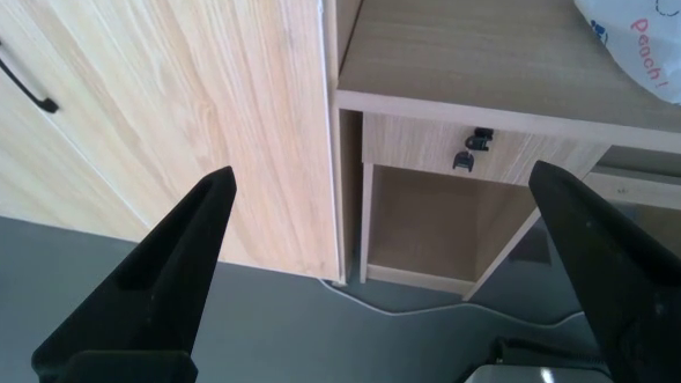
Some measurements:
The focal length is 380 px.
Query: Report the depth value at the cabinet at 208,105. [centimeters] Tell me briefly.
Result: 48.0 centimeters.
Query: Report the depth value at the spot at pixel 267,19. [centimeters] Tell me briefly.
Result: 36.2 centimeters.
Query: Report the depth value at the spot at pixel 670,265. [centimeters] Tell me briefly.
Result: 8.2 centimeters.
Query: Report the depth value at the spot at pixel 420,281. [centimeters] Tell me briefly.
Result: 96.2 centimeters.
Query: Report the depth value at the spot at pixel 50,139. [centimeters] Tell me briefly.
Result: 63.7 centimeters.
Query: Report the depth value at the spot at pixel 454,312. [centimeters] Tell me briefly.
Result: 97.0 centimeters.
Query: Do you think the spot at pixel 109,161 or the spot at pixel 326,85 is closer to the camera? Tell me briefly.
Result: The spot at pixel 326,85.
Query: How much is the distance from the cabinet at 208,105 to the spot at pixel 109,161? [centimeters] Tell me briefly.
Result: Roughly 28.9 centimeters.
